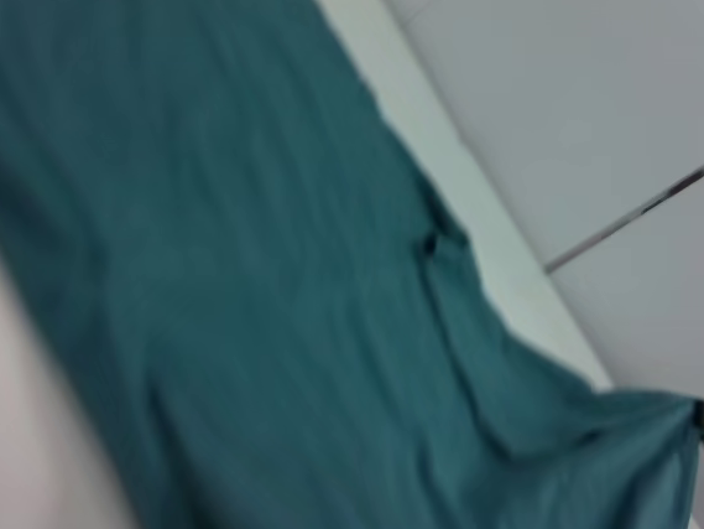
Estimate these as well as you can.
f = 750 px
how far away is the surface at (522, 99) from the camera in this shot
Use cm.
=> Roughly 94.7 centimeters.
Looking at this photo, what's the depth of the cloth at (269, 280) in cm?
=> Roughly 35.6 centimeters.
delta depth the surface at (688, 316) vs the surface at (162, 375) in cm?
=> Roughly 59.2 centimeters.
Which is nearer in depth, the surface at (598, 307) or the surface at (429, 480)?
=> The surface at (429, 480).
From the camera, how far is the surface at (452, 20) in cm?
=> Roughly 99.7 centimeters.
